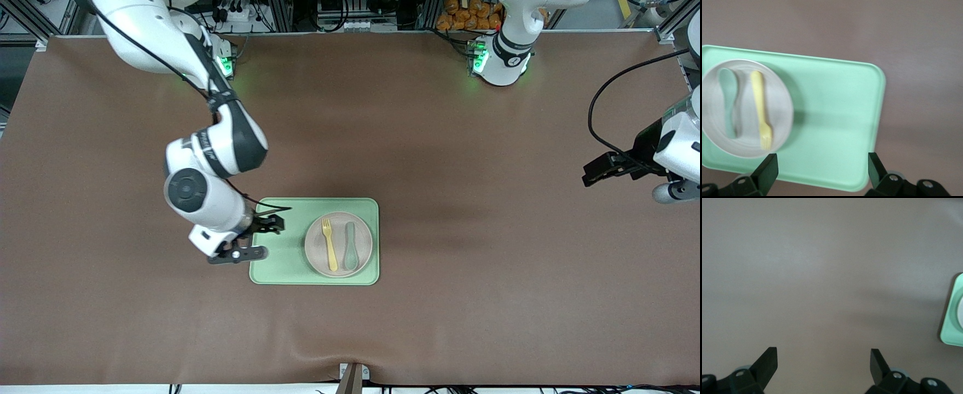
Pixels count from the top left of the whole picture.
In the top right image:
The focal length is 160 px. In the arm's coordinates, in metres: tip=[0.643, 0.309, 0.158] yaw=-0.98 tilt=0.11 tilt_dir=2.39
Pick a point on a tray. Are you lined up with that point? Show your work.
Tray: pixel (833, 123)
Spot straight below the gripper: (835, 117)
Gap right in the image ≈ -0.005 m
Gap up in the image ≈ -0.011 m
Image right, in the arm's axes = (cos(yaw), sin(yaw)) = (cos(-0.98), sin(-0.98)) = (0.557, -0.830)
Image up, in the arm's axes = (-sin(yaw), cos(yaw)) = (0.830, 0.557)
Move = gap right × image right + gap up × image up = -0.005 × (0.557, -0.830) + (-0.011) × (0.830, 0.557) = (-0.012, -0.002) m
Target = tip + move = (0.643, 0.309) + (-0.012, -0.002) = (0.631, 0.307) m
Length of the move = √((-0.012)² + (-0.002)²) = 0.012 m
Lined up (within 0.02 m)? 0.012 < 0.02, so yes
